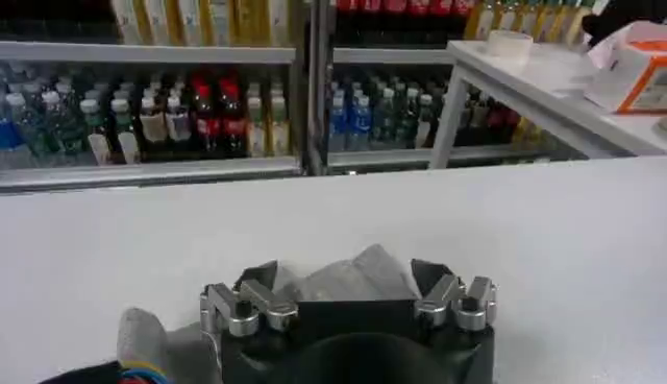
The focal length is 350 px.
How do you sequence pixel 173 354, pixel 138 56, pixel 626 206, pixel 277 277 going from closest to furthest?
pixel 173 354 < pixel 277 277 < pixel 626 206 < pixel 138 56

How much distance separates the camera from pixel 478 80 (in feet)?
2.639

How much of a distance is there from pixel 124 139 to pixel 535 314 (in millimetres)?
1071

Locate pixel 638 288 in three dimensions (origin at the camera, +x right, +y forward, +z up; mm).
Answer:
(205, 233, -61)

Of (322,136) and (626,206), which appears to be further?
(322,136)

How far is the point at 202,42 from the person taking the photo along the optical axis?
35.00 inches

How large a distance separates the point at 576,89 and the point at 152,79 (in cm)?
109.6

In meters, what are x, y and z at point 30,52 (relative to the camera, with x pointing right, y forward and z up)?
(-0.716, 0.798, 0.339)

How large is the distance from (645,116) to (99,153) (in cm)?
123.1

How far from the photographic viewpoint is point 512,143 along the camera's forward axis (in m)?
1.245

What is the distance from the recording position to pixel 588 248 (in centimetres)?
26.2

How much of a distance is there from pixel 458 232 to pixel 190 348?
19.7cm

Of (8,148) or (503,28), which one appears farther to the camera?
(503,28)

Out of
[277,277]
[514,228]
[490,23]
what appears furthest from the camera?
[490,23]

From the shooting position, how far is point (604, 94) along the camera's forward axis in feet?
1.778

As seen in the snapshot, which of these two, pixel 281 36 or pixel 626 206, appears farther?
pixel 281 36

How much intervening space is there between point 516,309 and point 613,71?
0.521 meters

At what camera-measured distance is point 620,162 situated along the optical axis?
15.18 inches

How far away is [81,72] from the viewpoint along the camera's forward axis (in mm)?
1023

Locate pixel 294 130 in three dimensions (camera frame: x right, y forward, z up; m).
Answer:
(-0.133, 1.064, 0.207)

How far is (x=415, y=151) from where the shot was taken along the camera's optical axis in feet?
3.854

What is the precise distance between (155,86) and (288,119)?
39.6 cm

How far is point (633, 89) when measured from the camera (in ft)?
1.648
